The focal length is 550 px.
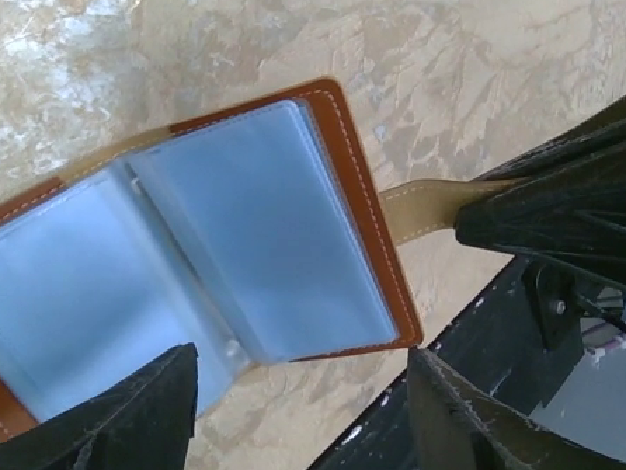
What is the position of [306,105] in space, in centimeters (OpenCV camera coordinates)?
(-0.2, -3.7, 16.0)

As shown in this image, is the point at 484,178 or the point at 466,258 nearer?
the point at 484,178

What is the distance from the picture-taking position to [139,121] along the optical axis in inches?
7.41

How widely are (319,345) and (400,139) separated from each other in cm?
11.8

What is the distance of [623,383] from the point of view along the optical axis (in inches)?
19.07

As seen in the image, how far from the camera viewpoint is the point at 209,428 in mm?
219

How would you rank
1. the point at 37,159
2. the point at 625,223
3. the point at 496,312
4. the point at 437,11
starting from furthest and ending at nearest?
the point at 496,312 → the point at 437,11 → the point at 37,159 → the point at 625,223

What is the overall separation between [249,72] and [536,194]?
11.7 cm

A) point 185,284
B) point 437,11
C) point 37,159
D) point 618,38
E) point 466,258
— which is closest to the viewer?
point 37,159

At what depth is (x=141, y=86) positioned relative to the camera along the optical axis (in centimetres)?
18.7

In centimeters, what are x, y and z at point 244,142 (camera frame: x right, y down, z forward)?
(-2.0, -2.8, 16.7)

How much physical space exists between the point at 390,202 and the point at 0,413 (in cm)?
13.7

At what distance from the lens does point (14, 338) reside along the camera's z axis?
0.539ft

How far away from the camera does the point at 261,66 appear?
21.6 centimetres

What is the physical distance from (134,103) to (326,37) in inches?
3.52

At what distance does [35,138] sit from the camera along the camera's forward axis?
0.554 ft

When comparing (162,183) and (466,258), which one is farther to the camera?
(466,258)

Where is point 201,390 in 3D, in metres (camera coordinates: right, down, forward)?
(-0.042, 0.059, 0.206)

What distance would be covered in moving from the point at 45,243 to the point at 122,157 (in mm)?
37

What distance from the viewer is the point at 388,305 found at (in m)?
0.190

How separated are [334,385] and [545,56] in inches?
9.57

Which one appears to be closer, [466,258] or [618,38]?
[466,258]

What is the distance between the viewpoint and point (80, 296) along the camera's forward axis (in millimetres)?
174
